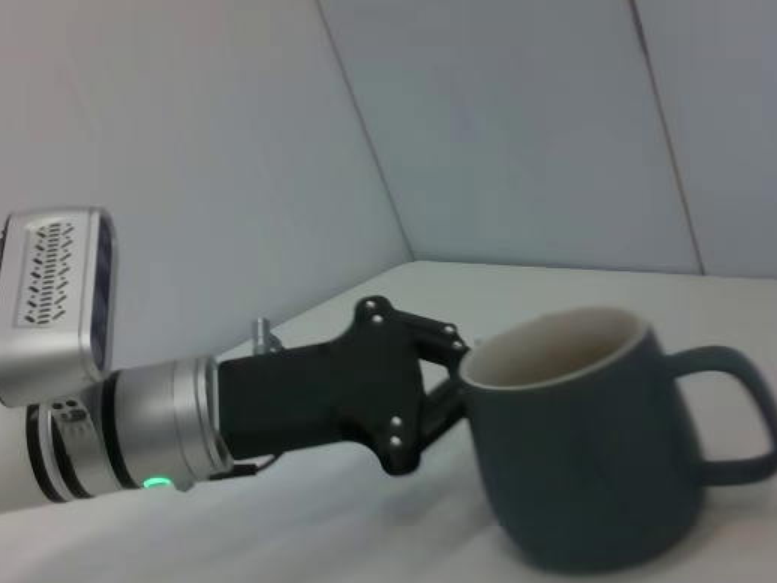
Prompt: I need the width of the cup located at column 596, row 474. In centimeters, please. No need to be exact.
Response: 12 centimeters

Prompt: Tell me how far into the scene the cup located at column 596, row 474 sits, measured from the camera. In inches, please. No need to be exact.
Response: 14 inches

